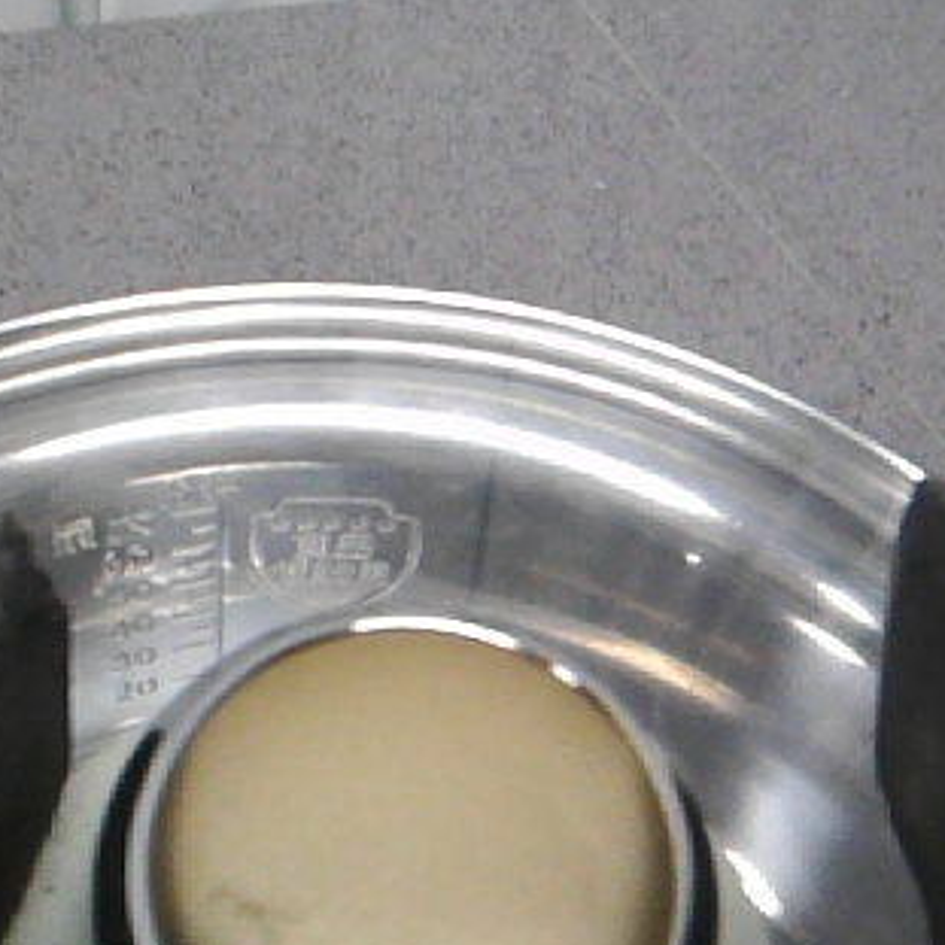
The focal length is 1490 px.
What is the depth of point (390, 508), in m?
0.234
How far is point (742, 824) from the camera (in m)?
0.232
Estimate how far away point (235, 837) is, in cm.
10.8
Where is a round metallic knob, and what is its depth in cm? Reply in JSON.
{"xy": [423, 867], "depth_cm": 10.9}
